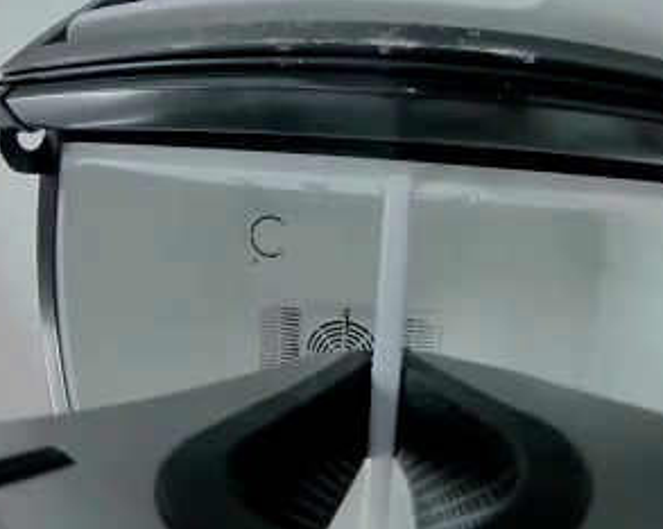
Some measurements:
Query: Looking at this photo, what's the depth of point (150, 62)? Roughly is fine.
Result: 112 mm
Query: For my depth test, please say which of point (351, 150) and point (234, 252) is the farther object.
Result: point (234, 252)
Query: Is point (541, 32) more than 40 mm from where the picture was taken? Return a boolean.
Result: true
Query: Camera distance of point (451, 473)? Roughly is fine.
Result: 81 mm
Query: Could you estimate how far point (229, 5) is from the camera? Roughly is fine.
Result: 111 mm
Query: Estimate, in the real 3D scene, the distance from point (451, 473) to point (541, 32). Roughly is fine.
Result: 145 mm
